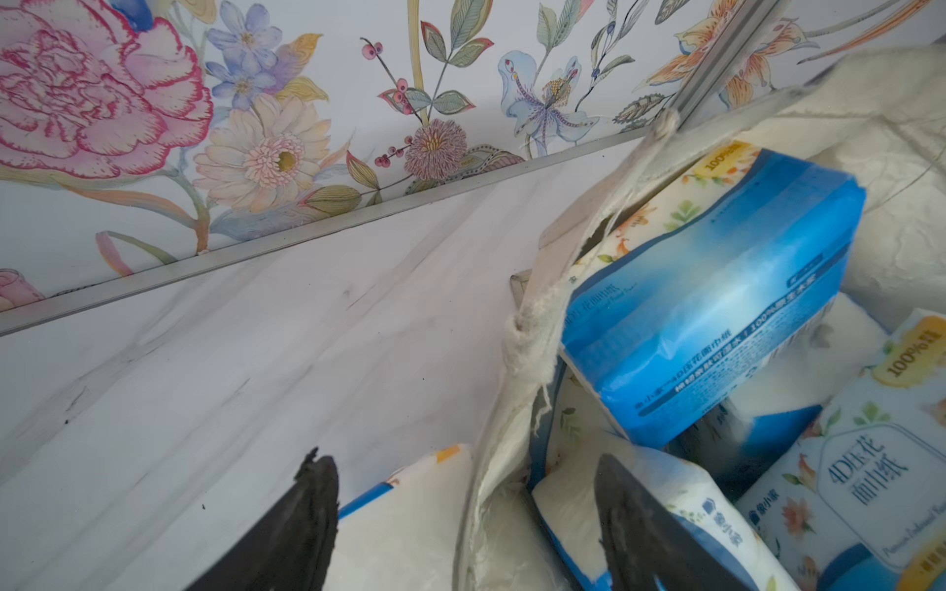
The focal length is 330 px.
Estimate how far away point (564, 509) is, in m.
0.167
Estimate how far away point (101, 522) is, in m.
0.254
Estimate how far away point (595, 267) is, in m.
0.164
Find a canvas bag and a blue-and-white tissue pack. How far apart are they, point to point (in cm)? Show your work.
Canvas bag: at (862, 121), depth: about 15.6 cm
Blue-and-white tissue pack: at (717, 269), depth: about 13.9 cm
Difference across the image: about 10.4 cm
Depth difference = 15.6 - 13.9 = 1.7 cm
Straight-line distance = sqrt(difference across the image^2 + depth difference^2) = sqrt(10.4^2 + 1.7^2) = 10.5 cm
